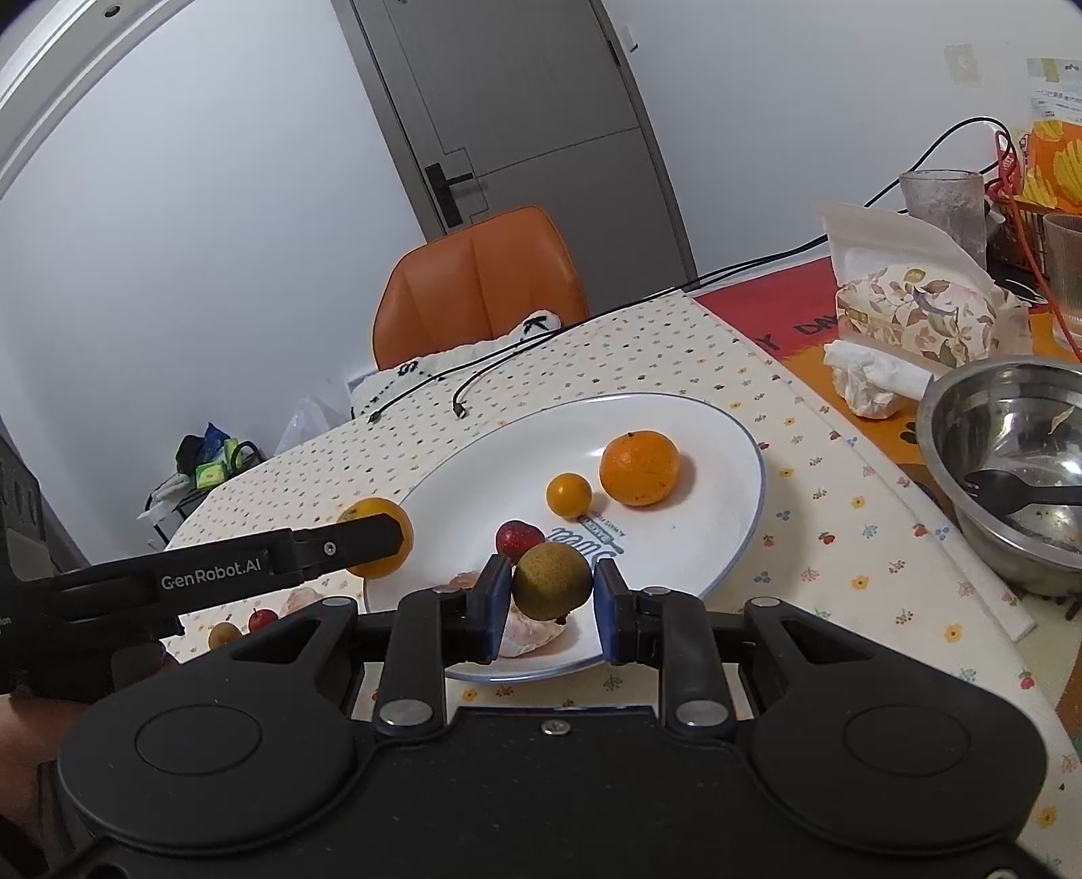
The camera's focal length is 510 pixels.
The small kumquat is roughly 2.6 cm across.
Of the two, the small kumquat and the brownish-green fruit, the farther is the small kumquat.
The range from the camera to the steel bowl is 18.3 cm.
